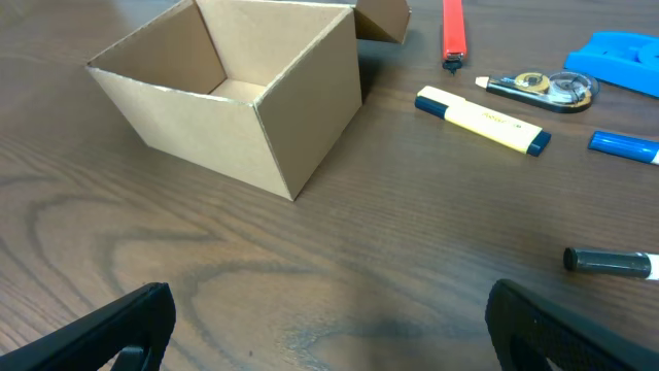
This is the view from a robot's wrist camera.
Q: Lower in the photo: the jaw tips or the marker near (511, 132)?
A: the jaw tips
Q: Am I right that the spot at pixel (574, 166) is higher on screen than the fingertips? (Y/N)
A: Y
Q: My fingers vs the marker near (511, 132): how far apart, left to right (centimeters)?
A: right 14.8 cm
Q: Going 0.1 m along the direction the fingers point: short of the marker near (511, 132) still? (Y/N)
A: Y
